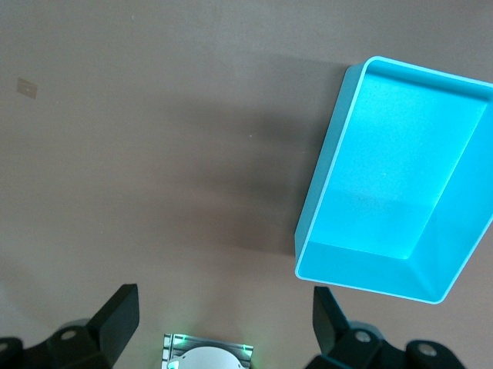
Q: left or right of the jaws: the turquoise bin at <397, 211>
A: Measured against the claw, the turquoise bin at <397, 211> lies right.
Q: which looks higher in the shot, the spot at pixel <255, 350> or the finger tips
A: The finger tips are higher in the shot.
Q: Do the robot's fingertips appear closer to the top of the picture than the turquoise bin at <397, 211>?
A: No.
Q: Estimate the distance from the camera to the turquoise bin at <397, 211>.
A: The turquoise bin at <397, 211> sits 20.2in from the camera.
